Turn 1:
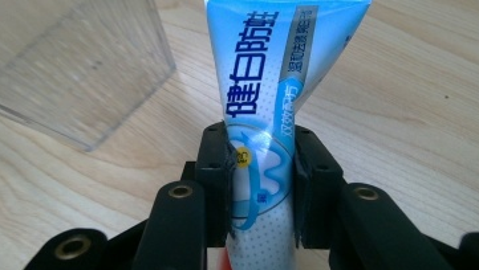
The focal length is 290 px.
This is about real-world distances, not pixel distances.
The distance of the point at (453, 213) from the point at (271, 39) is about 13.8 centimeters.
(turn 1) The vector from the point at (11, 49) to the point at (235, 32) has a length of 7.6 centimeters.
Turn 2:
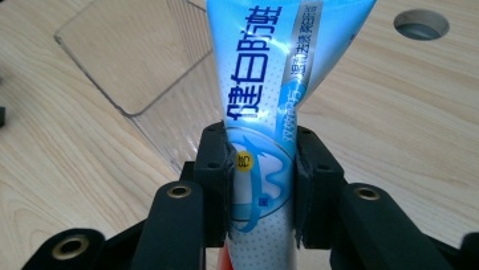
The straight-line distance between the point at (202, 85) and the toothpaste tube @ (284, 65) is 7.6 centimeters.
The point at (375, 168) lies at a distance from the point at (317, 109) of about 6.9 centimeters.
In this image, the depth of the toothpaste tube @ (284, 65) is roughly 8.5 centimeters.
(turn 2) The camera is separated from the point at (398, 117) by 23.9 centimeters.
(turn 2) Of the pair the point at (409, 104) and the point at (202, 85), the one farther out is the point at (409, 104).
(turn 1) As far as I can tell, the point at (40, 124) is 13.0 centimeters from the camera.
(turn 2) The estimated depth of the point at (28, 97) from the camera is 31.8 centimeters.
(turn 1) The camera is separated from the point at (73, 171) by 16.8 centimeters.
